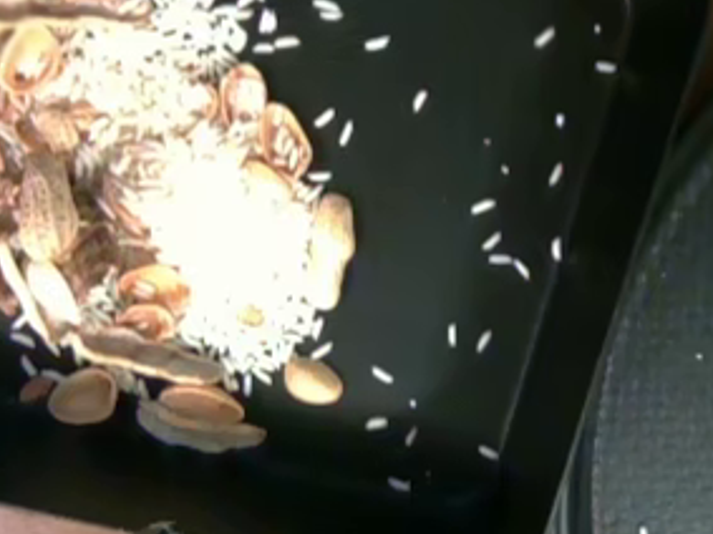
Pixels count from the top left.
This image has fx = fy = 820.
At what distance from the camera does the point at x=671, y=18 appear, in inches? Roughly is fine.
8 in or so.
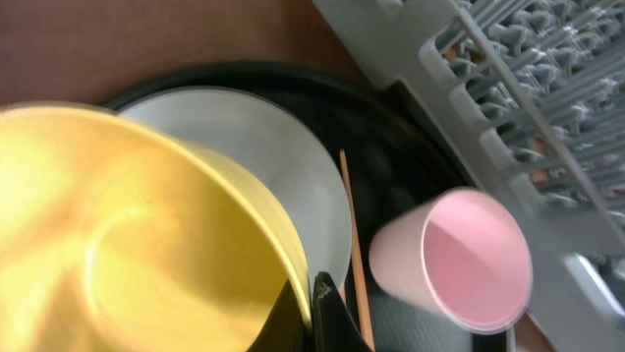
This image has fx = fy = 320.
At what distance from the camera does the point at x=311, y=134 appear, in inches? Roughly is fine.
10 in or so.
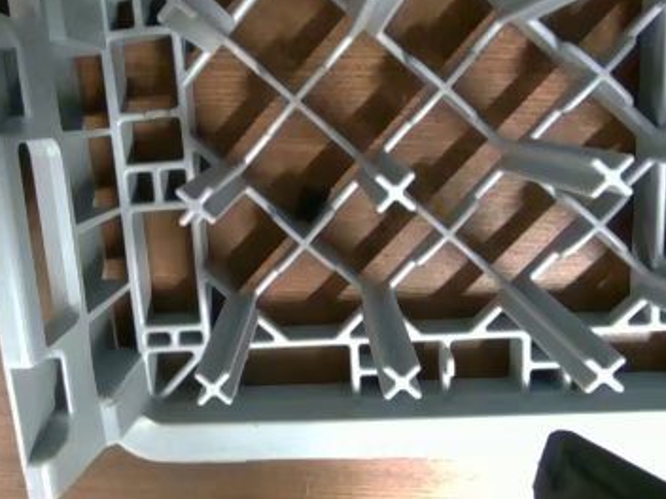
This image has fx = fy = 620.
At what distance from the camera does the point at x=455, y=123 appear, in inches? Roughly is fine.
10 in or so.
